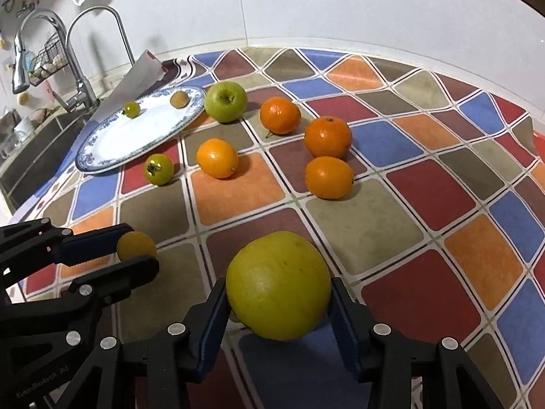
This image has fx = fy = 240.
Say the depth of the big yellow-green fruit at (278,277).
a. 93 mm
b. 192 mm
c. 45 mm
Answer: a
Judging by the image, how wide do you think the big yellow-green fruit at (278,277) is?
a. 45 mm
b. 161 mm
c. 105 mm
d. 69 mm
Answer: a
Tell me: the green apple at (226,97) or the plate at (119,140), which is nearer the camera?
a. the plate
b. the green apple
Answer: b
